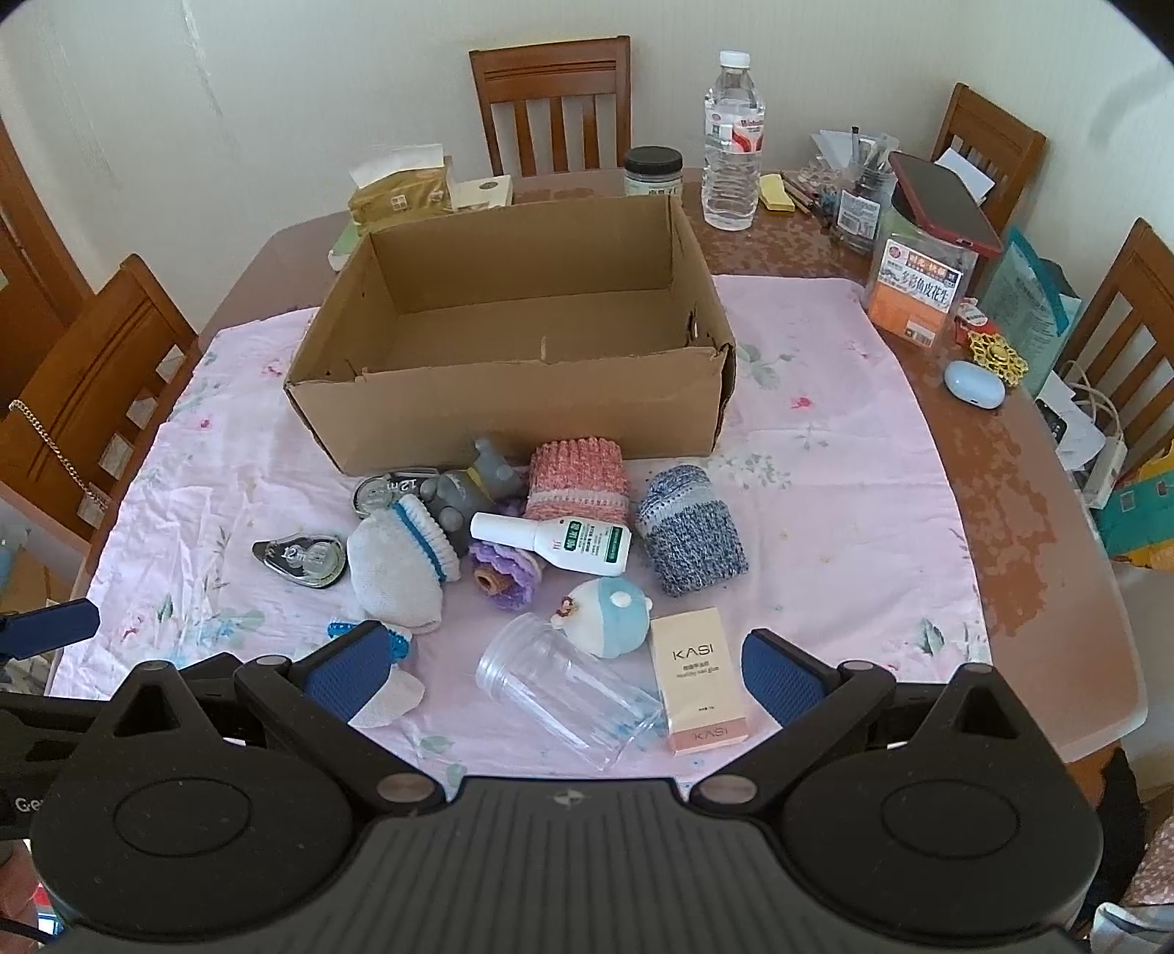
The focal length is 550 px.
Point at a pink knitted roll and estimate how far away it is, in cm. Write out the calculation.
Pixel: (577, 478)
Edge pixels: (529, 476), (627, 482)
Apparent span = sqrt((627 - 529)**2 + (482 - 476)**2) = 98 px
Real span ~ 6.3 cm
Distance = focal length * real span / apparent span = 550 * 6.3 / 98 = 35.4 cm
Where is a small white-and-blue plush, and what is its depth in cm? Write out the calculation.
Pixel: (601, 617)
Edge pixels: (575, 588), (639, 646)
Apparent span = sqrt((639 - 575)**2 + (646 - 588)**2) = 86 px
Real span ~ 4.8 cm
Distance = focal length * real span / apparent span = 550 * 4.8 / 86 = 30.7 cm
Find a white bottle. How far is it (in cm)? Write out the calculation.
Pixel: (580, 544)
Edge pixels: (471, 522), (627, 554)
Apparent span = sqrt((627 - 471)**2 + (554 - 522)**2) = 159 px
Real span ~ 9.3 cm
Distance = focal length * real span / apparent span = 550 * 9.3 / 159 = 32.2 cm
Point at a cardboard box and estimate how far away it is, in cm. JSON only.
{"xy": [523, 326], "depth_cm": 48.9}
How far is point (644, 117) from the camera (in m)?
1.13
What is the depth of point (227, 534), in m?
0.39
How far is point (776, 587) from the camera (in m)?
0.33
